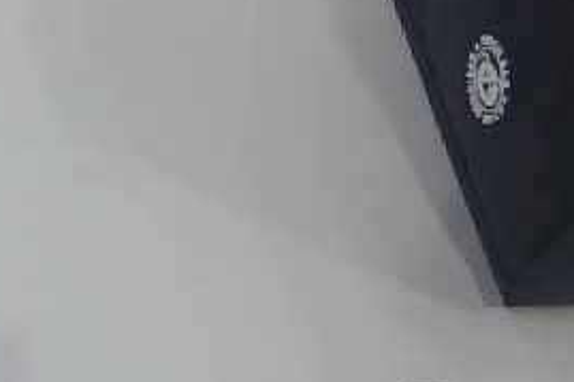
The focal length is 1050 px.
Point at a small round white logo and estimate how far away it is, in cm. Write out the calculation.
Position in the image: (491, 80)
Edges: (488, 35), (488, 124)
Size in the image = 124 − 35 = 89 px
Actual size ≈ 3.4 cm
Depth = focal length × actual size / size in the image = 1050 × 3.4 / 89 = 40.1 cm
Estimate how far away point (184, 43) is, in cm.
50.9
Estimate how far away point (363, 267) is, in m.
0.425
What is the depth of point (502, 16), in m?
0.390
